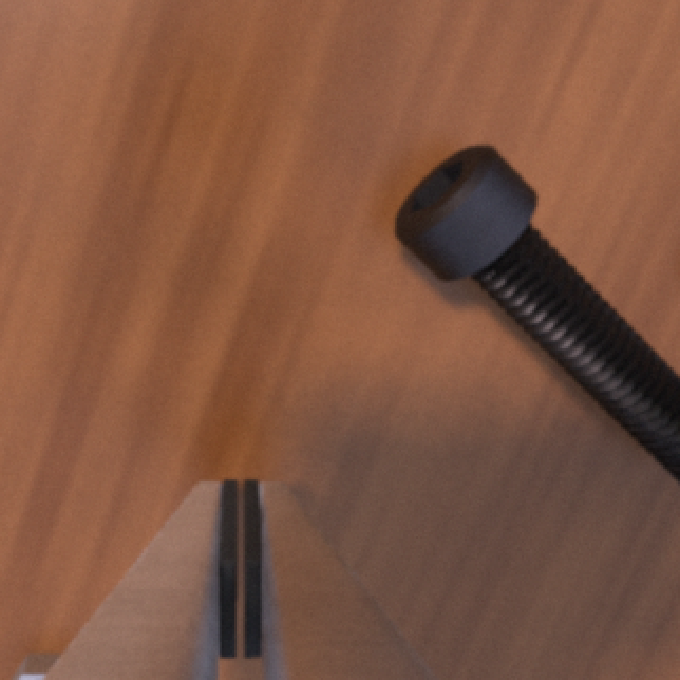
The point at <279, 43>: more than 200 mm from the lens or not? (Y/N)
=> N
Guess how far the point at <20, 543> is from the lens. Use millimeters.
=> 122 mm
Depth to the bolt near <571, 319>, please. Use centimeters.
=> 11.1 cm
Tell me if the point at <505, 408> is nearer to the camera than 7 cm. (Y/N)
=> N
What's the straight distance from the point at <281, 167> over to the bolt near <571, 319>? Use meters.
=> 0.048 m
